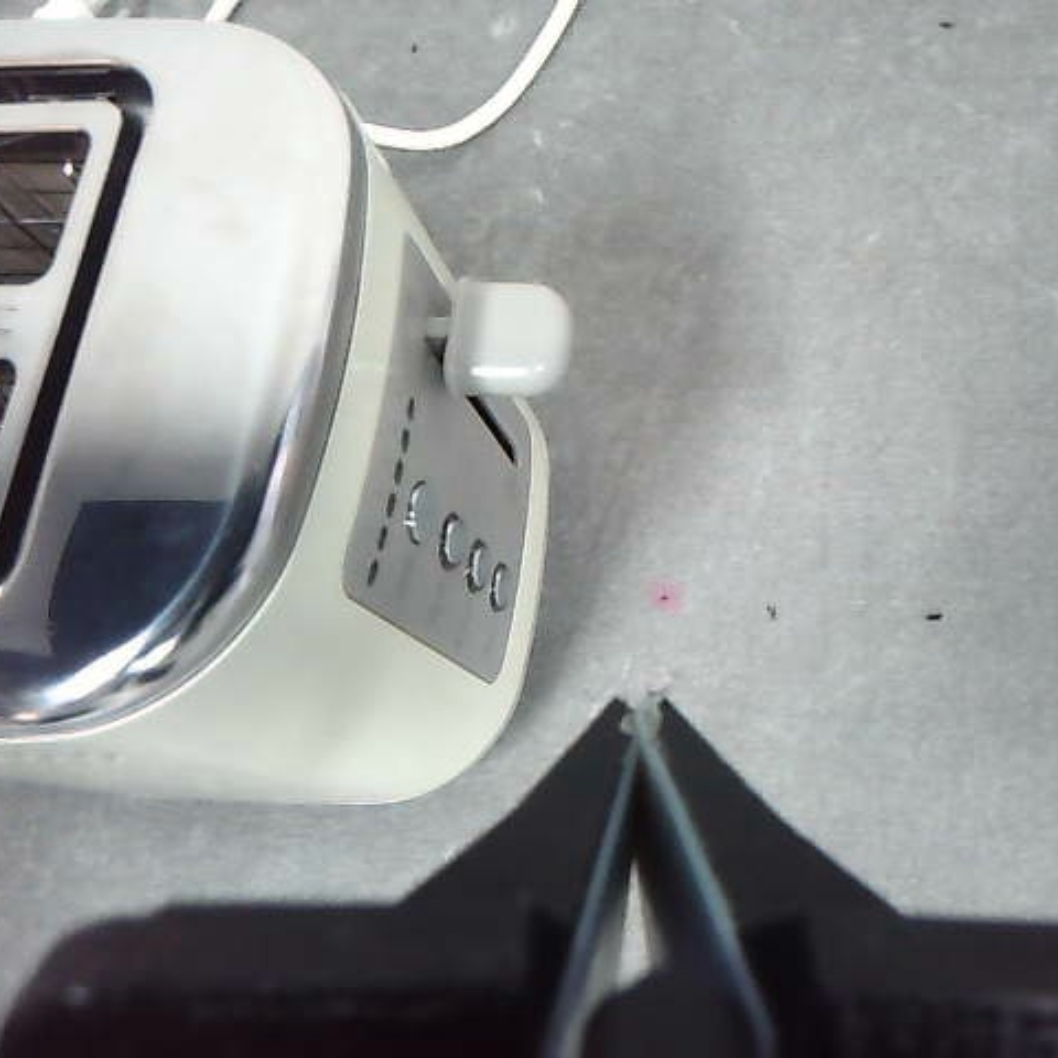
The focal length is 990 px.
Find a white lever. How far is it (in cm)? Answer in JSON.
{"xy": [510, 329], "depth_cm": 23.0}
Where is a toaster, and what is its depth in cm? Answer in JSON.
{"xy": [239, 450], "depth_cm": 17.7}
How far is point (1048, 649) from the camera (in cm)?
32.2
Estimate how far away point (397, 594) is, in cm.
22.1
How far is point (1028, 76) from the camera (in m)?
0.40
